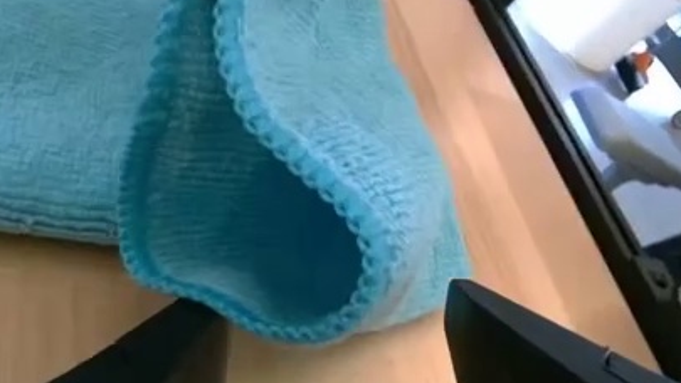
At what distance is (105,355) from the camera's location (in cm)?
6.6

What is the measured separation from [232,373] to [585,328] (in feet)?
0.417

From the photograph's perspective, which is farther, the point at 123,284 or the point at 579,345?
the point at 123,284

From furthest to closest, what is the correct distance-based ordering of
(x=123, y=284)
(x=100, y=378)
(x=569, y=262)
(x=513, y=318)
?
(x=569, y=262) > (x=123, y=284) > (x=513, y=318) > (x=100, y=378)

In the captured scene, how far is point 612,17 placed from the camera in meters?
2.136

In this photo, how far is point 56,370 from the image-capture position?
8.9 cm

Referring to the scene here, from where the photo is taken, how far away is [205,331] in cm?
7.9

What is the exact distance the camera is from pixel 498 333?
0.083 metres

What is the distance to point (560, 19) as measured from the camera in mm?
2230

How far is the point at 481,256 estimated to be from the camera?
173 mm

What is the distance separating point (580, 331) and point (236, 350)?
0.121m

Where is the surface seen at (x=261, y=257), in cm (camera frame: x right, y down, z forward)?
(-1.6, 1.3, 10.5)

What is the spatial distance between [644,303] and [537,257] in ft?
0.208

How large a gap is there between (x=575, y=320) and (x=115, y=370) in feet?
0.522

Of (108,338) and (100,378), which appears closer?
(100,378)

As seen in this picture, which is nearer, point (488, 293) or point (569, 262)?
point (488, 293)

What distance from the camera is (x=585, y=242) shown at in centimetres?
21.3

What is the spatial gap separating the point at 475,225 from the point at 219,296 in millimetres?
111

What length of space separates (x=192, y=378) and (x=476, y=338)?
4.6 cm

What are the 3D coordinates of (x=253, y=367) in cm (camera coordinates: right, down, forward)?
(-1.8, 3.6, 11.0)

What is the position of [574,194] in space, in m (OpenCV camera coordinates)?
(0.096, 0.001, 0.237)

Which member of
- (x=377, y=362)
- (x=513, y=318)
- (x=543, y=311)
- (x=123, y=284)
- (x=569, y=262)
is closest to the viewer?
(x=513, y=318)

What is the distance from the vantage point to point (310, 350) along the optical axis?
12.0cm
